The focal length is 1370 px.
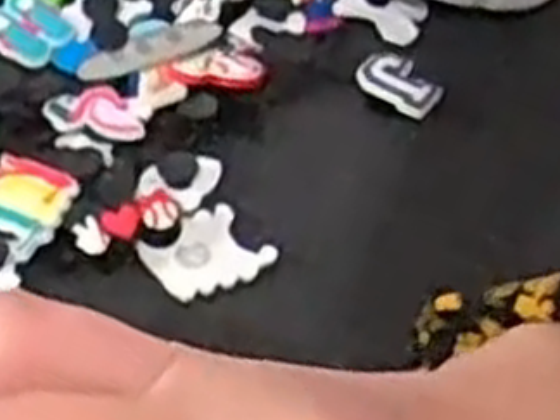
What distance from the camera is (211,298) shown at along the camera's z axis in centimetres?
36.7

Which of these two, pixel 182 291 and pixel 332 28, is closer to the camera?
pixel 182 291

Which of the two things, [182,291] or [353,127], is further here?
[353,127]

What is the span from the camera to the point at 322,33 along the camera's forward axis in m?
0.44

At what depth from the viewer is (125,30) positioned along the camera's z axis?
0.43 meters

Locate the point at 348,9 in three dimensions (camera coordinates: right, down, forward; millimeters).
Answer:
(22, -65, 449)

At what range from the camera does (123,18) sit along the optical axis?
0.43 m

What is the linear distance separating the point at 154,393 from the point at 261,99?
23.7cm

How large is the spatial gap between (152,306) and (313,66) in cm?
10.3

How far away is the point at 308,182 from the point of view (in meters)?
0.40

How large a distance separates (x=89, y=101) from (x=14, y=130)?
0.078 feet

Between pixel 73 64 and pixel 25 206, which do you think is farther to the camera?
pixel 73 64

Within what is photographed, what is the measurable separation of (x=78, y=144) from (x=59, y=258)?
4.4 centimetres

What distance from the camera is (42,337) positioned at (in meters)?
0.19

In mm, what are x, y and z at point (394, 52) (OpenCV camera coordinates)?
(36, -49, 433)

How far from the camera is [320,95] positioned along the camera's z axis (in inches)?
16.48

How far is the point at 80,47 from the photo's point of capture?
42.8 centimetres

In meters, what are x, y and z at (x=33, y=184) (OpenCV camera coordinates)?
(-0.069, -0.007, 0.383)

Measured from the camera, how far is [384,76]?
0.42 metres

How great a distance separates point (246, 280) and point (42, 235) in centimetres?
5.7

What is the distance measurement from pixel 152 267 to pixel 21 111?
0.231 feet
